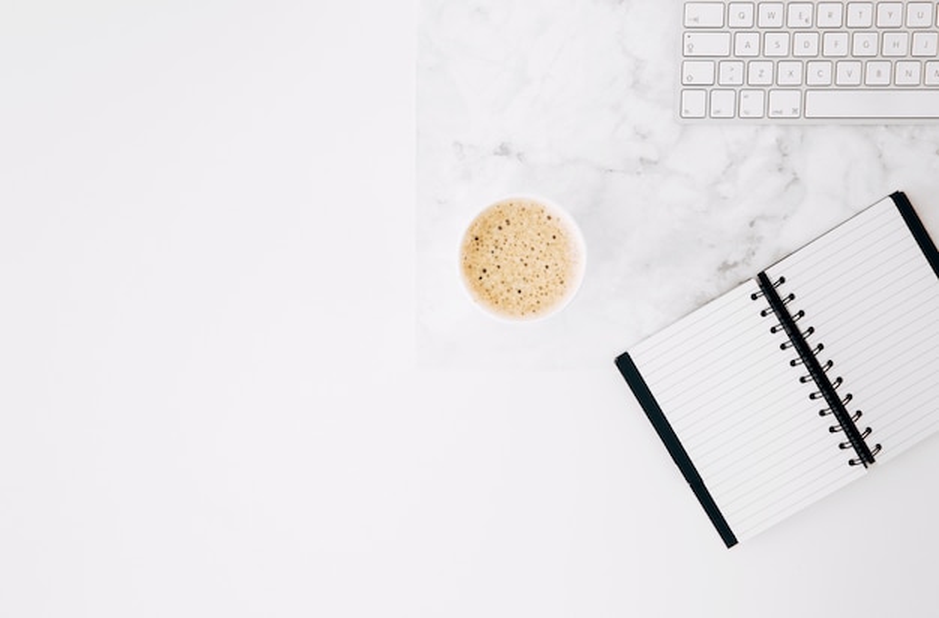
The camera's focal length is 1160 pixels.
Q: Grasp planning: width of the blank ruled page at [743, 413] (inches)? Roughly is fine. Tell me briefly.
A: The blank ruled page at [743, 413] measures 3in across.
Q: What's the distance from my viewpoint to the black spiral binding at [816, 371] (inches)? Roughly is fine. Answer in a sentence.
A: In this image, the depth of the black spiral binding at [816, 371] is roughly 29in.
Q: What would a ruler say the blank ruled page at [743, 413] is, lengthwise (inches)? Roughly is fine. Answer in a sentence.
A: Measured end to end, the blank ruled page at [743, 413] is approximately 6in.
Q: The length of the black spiral binding at [816, 371] is what (inches)? Roughly is fine. Answer in a sentence.
A: Based on the photo, the length of the black spiral binding at [816, 371] is estimated at 6in.
